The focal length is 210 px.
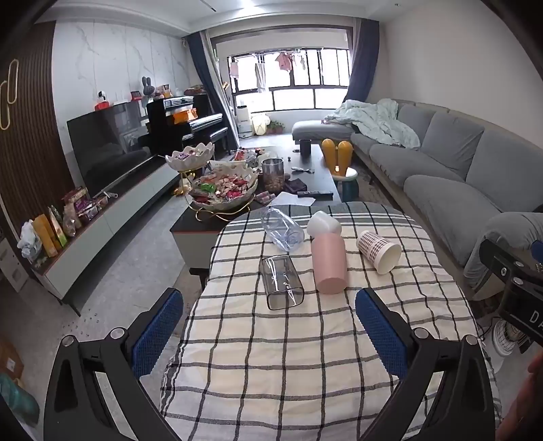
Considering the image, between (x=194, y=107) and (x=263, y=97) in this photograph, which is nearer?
(x=194, y=107)

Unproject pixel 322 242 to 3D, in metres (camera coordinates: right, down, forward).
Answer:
(0.107, 0.024, 0.407)

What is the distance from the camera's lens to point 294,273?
432 mm

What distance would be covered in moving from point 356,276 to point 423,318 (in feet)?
0.566

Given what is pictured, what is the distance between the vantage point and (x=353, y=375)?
0.791 feet

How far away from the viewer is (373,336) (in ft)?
0.269

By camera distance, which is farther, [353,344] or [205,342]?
[205,342]

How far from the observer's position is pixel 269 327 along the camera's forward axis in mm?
336

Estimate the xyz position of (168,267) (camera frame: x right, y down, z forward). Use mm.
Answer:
(-636, 234, 1207)

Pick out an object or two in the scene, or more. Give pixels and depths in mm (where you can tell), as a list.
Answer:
- TV (109, 146): 1402 mm
- clear square glass (281, 282)
- checked paper cup (379, 252): 373 mm
- dark coffee table (319, 170): 1154 mm
- white cup (324, 223): 470 mm
- pink cup (328, 264): 369 mm

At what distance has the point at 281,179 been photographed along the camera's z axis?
3.075ft

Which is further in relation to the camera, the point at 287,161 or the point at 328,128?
the point at 328,128

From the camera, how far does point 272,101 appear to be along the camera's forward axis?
4.028 meters

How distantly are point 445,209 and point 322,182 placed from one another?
25.22 inches

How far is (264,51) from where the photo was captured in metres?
2.952

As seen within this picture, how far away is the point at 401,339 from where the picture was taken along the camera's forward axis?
61mm

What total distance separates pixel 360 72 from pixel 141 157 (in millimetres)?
3333

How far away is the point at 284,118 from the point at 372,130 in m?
2.940
